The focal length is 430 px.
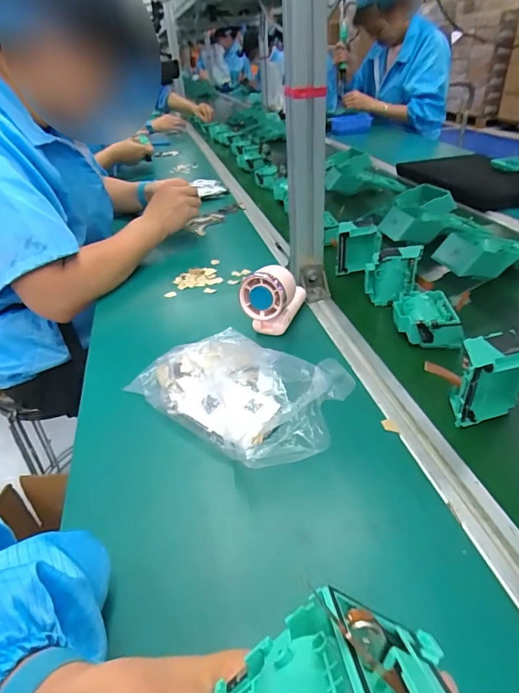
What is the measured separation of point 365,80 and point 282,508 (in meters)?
2.13

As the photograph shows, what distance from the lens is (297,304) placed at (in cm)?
57.6

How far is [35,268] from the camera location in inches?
22.94

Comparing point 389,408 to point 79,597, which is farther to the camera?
point 389,408

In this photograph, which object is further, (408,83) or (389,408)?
(408,83)

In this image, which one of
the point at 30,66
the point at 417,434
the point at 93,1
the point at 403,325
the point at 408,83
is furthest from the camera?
the point at 408,83

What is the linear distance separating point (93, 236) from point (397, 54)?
1.74 metres

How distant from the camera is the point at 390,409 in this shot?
42.7 cm

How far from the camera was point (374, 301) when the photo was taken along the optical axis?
59.9 centimetres

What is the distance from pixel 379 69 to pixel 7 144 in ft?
6.09

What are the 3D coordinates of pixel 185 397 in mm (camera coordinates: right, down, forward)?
(-76, 52, 445)

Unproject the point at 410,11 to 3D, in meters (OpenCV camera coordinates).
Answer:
(0.573, -1.275, 1.610)

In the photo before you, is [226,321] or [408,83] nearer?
[226,321]

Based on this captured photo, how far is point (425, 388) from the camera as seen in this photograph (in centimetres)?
50.4

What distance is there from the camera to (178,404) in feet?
1.44

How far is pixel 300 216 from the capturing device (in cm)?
61.0

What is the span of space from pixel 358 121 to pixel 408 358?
139.0 cm

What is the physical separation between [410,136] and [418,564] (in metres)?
1.88

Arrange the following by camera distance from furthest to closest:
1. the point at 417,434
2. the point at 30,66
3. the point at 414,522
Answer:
the point at 30,66, the point at 417,434, the point at 414,522

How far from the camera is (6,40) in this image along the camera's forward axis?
73.2 centimetres

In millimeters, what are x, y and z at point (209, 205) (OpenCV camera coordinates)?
(-118, -329, 1000)

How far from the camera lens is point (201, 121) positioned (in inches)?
75.27

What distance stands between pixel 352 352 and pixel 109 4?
0.58 meters
